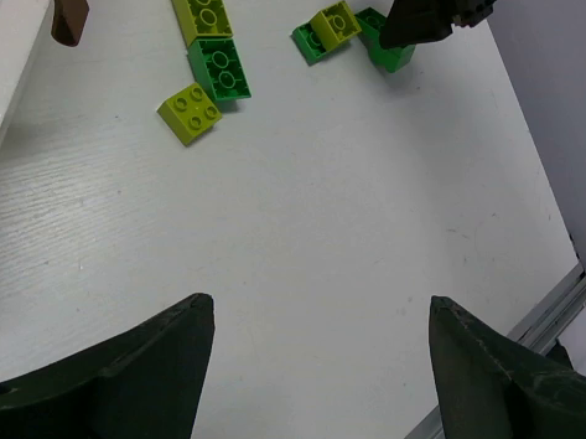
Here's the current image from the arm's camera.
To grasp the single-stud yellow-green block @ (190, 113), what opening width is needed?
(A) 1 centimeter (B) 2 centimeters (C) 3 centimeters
(C)
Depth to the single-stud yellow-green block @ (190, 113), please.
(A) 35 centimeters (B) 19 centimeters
(A)
